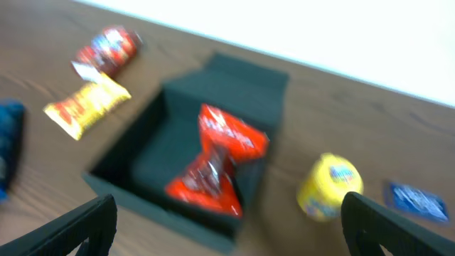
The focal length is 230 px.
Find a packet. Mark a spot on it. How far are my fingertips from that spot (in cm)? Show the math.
Where the fingertips would meet: at (224, 211), depth ≈ 9.5 cm
Packet: at (234, 142), depth ≈ 33.7 cm
Ahead = object depth - fingertip depth = 33.7 - 9.5 = 24.2 cm
Right of the fingertips ≈ 1.4 cm
Down from the fingertips ≈ -1.2 cm
Distance = √(ahead² + right² + down²) = √(24.2² + 1.4² + (-1.2)²) = 24.3 cm
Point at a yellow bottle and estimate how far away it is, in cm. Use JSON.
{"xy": [334, 180], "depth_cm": 27.9}
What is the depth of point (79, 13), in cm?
64.1
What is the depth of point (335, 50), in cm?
54.0
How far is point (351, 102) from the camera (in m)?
0.508
